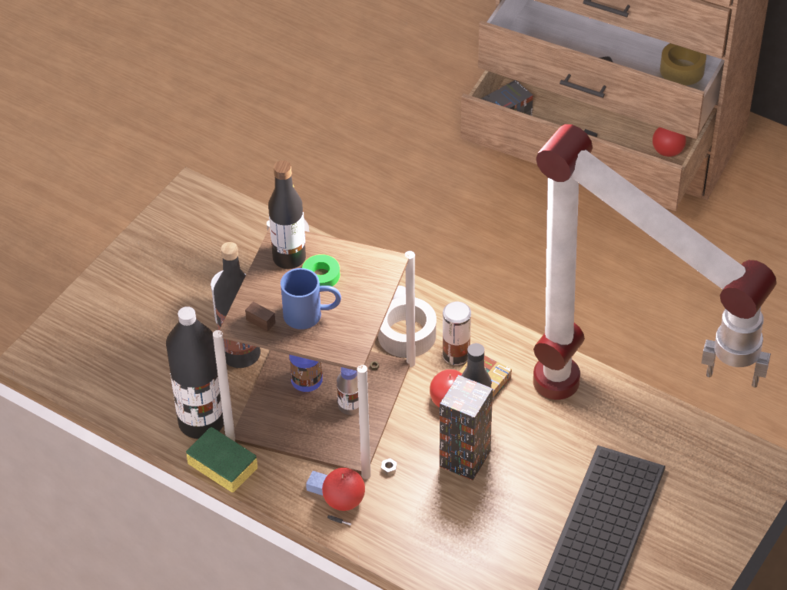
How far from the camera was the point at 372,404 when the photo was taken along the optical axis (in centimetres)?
382.4

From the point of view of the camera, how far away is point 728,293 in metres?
3.347

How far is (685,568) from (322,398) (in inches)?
29.53

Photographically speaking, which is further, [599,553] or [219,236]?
[219,236]

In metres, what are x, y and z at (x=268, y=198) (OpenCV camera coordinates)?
(-0.311, -0.240, 5.074)

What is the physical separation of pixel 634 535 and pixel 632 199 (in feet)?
2.090

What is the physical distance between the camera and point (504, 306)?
4.835 meters

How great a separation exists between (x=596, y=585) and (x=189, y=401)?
2.638 ft

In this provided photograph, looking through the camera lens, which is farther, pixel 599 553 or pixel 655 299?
pixel 655 299

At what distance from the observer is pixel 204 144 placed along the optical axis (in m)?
5.201

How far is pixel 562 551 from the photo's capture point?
3.595 metres

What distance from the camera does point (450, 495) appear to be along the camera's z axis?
3698 mm

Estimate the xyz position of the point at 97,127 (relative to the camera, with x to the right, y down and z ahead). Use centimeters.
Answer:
(-76.2, -43.0, 524.4)

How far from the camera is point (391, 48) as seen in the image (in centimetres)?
542.8

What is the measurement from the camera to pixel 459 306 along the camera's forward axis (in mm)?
3814

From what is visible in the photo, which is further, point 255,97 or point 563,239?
point 255,97

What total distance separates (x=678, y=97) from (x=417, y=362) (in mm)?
1140
